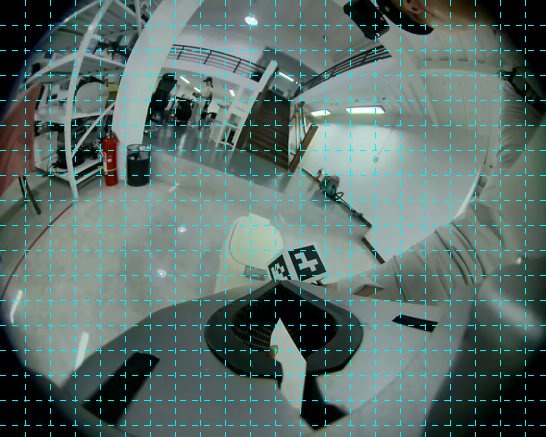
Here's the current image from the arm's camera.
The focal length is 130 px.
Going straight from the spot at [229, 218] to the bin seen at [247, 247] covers 76 centimeters.
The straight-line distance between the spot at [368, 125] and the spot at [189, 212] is 428 centimeters.
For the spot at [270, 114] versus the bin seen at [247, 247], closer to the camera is the bin seen at [247, 247].
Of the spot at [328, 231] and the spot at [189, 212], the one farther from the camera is the spot at [328, 231].
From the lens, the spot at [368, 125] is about 254 centimeters away.
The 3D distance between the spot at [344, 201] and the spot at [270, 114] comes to 374 centimeters.
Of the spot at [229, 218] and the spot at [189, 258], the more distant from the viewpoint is the spot at [229, 218].
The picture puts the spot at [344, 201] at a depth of 290 centimeters.
